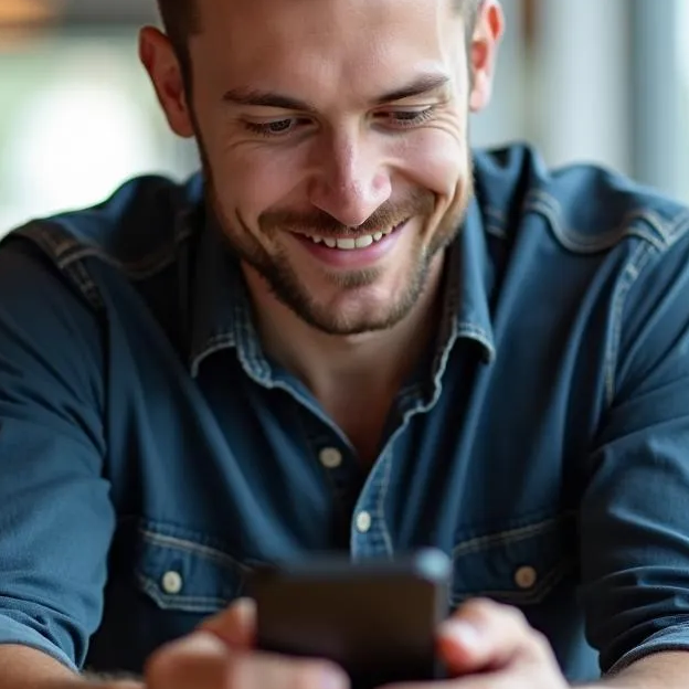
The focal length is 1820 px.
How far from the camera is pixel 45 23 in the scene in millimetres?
9694

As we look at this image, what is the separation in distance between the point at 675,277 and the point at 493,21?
0.30m

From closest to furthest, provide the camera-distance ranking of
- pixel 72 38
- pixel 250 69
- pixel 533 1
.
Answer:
1. pixel 250 69
2. pixel 533 1
3. pixel 72 38

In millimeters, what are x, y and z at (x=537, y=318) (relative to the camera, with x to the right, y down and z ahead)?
(177, -24, 1670)

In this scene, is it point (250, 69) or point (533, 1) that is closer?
point (250, 69)

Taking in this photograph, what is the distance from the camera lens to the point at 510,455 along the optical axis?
1.63 m

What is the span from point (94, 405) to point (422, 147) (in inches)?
15.0

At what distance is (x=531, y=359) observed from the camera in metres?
1.66

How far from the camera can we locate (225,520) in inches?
64.1

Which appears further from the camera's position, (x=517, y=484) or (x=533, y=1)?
(x=533, y=1)

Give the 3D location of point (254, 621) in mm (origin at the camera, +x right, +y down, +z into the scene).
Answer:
(-48, 149, 987)

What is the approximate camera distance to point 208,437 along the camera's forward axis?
1631 mm

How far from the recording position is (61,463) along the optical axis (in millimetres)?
1526

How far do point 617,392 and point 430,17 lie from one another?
0.38m

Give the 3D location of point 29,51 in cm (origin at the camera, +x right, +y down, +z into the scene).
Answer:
(-183, -170, 1051)

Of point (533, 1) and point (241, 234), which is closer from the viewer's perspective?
point (241, 234)

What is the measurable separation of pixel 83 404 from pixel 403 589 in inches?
28.1

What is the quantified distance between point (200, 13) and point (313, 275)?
0.79 ft

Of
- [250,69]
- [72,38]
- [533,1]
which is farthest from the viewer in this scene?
[72,38]

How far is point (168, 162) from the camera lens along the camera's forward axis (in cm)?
1055

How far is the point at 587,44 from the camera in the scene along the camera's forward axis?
17.8 ft

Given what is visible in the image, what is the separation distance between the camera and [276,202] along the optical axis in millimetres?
1523

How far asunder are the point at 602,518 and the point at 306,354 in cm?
34
